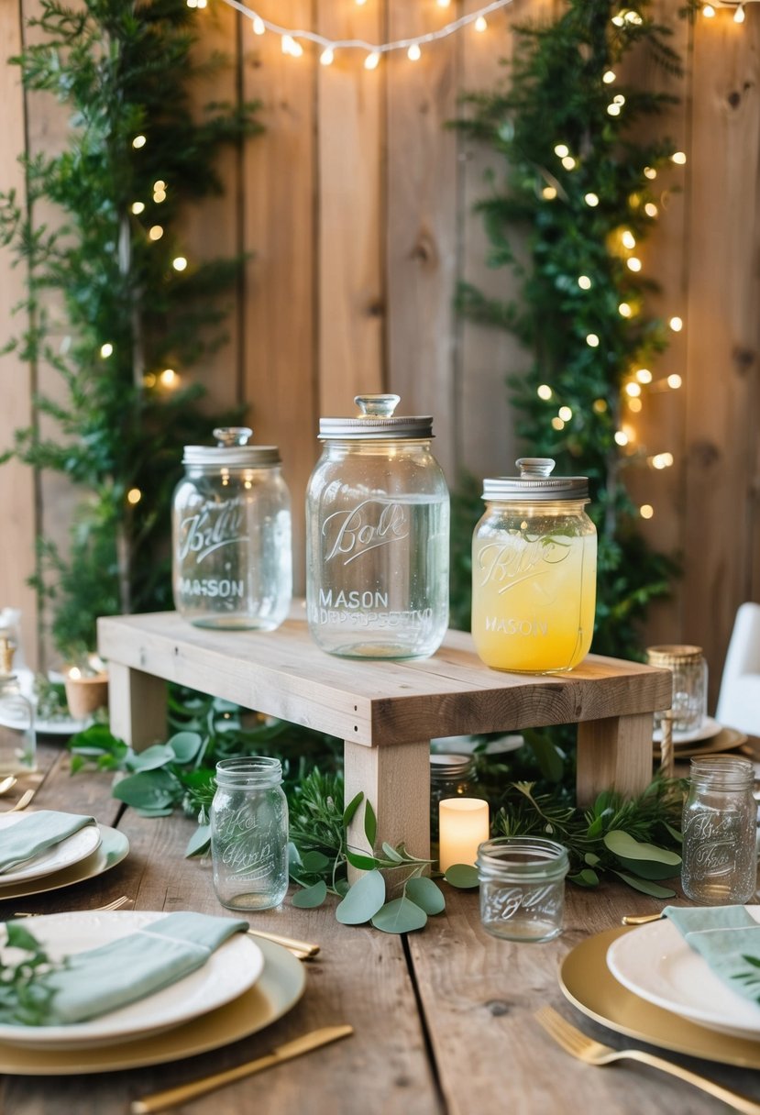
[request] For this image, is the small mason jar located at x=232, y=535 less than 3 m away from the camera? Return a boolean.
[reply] true
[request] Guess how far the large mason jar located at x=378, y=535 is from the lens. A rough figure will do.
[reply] 1.9 m
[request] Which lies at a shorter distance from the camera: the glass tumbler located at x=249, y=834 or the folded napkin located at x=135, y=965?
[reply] the folded napkin
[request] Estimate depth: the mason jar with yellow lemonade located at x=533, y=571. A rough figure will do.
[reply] 1.8 m
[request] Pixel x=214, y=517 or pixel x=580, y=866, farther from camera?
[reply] pixel x=214, y=517
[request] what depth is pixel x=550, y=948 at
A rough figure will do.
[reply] 1.6 m
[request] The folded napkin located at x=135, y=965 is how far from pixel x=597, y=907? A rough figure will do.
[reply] 0.4 m
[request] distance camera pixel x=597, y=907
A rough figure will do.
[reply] 1.7 m
